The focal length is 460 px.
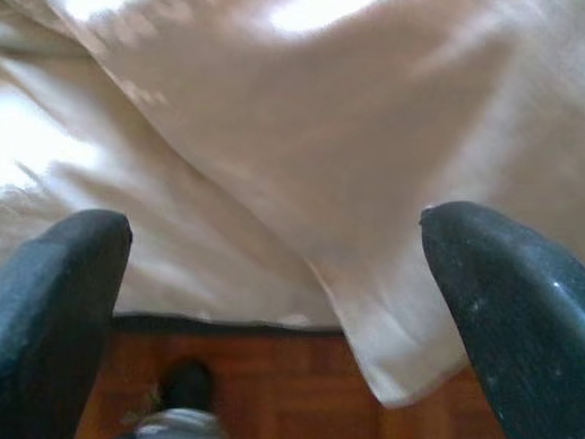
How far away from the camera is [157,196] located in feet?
0.786

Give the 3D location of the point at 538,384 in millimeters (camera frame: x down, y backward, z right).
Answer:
(24, -68, 35)

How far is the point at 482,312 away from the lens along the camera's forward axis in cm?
8.1

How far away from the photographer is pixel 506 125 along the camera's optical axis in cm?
15.3

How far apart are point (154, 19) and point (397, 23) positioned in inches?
3.62

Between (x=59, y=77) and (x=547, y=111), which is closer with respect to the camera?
(x=547, y=111)

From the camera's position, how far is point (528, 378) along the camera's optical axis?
0.070 m

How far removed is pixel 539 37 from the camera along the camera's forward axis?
134 mm

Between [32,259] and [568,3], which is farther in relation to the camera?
[568,3]

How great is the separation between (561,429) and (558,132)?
0.370 ft

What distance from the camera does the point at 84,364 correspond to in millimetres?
76

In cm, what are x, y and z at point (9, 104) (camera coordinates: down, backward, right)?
(-6.0, -22.4, -14.8)

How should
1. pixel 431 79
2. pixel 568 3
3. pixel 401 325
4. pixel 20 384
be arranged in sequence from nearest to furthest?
1. pixel 20 384
2. pixel 568 3
3. pixel 431 79
4. pixel 401 325

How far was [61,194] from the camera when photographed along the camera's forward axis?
235 mm

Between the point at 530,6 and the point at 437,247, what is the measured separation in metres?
0.084

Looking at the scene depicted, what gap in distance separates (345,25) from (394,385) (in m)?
0.169

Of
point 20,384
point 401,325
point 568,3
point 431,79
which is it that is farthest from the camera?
point 401,325

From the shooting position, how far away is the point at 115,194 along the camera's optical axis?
0.781ft

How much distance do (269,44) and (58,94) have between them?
132 mm

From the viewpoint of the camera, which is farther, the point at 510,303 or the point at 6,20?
the point at 6,20

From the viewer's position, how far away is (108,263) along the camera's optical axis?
8.6 cm

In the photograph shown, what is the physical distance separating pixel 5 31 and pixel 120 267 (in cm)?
20.6

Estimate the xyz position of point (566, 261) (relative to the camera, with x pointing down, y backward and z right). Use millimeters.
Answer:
(6, -70, 41)
